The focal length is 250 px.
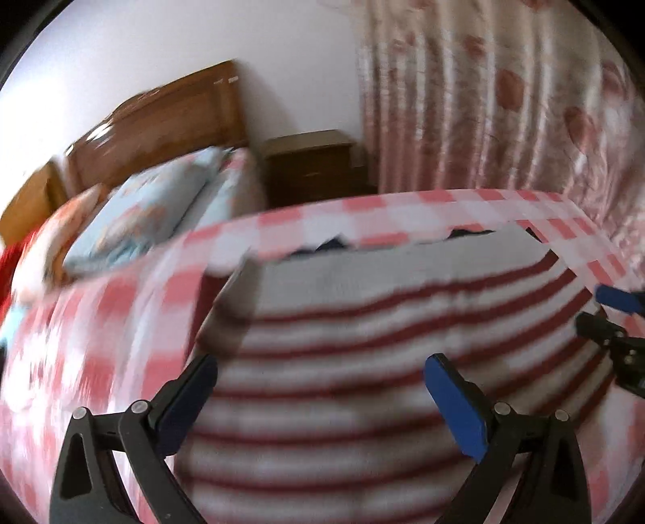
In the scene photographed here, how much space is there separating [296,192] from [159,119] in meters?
1.053

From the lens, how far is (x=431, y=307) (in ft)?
0.554

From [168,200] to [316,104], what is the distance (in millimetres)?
1145

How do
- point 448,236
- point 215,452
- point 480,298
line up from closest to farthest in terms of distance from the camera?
point 215,452 → point 480,298 → point 448,236

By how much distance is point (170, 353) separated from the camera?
189 millimetres

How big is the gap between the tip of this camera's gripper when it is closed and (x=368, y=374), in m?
0.044

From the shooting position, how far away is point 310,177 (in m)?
1.313

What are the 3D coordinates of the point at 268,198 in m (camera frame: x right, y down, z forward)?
(-0.301, -0.475, 1.362)

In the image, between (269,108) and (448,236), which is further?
(269,108)

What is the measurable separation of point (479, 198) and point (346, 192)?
1.161 m

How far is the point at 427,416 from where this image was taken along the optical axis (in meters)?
0.124

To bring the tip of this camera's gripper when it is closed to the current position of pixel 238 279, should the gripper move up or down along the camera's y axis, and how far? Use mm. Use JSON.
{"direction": "up", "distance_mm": 36}

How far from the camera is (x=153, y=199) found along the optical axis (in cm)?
65.1

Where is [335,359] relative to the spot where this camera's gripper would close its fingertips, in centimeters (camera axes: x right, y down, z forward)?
(1.0, 1.8, 3.0)

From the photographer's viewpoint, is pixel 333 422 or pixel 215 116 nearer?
pixel 333 422

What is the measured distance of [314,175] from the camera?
1.304 meters

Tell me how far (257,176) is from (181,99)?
764mm

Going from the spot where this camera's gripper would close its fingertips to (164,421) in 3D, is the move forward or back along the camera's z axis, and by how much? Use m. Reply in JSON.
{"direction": "back", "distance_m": 0.072}

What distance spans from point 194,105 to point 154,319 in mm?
1498

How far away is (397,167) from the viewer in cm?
110.3

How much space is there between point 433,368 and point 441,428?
6.0cm

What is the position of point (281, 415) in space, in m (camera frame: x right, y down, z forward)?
(-0.025, 0.084, 0.137)

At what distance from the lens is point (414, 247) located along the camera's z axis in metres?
0.224

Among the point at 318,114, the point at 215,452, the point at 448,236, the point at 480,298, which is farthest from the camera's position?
the point at 318,114

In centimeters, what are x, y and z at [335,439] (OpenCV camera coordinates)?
(0.9, 9.4, 12.5)

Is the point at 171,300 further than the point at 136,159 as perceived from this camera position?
No

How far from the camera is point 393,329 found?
0.166 metres
